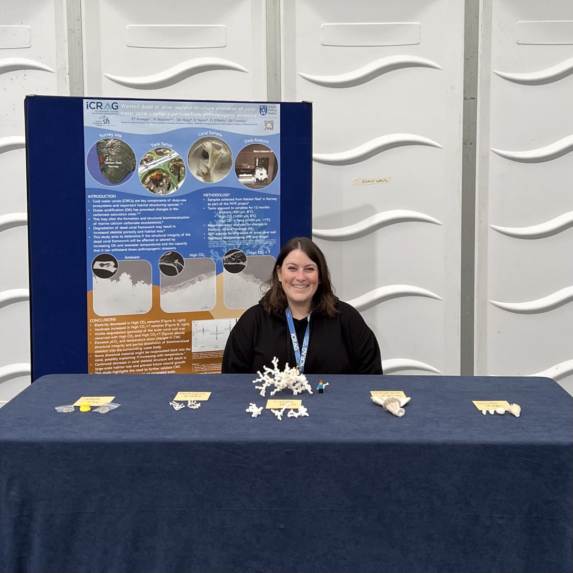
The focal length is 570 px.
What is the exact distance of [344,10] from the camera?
10.3ft

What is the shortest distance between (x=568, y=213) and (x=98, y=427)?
296 cm

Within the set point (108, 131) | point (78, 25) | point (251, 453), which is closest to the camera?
point (251, 453)

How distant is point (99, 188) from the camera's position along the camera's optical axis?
258 centimetres

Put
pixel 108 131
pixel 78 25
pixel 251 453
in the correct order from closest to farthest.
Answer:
pixel 251 453 → pixel 108 131 → pixel 78 25

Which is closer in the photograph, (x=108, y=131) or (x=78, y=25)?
(x=108, y=131)

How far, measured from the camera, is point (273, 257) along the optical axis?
9.22 ft

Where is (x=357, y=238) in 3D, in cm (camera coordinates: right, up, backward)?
(41, 28, -329)

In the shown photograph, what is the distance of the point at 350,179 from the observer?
10.7 ft

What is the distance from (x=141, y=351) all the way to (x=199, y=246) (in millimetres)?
564

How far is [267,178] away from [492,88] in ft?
4.81

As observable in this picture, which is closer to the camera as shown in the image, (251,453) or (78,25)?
(251,453)

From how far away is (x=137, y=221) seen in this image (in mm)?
2633

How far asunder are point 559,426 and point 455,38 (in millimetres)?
2494

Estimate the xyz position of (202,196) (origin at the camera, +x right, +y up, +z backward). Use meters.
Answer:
(-0.40, 0.43, -2.70)

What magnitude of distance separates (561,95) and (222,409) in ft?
9.29

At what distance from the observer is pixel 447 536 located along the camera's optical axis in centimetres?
133

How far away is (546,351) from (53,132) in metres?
2.93

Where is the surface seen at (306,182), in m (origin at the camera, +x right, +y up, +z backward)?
(0.10, 0.51, -2.79)

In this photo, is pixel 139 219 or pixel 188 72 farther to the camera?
pixel 188 72

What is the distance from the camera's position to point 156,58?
311 centimetres

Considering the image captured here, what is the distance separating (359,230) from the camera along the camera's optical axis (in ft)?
10.7

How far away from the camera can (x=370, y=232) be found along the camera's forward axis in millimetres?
3289
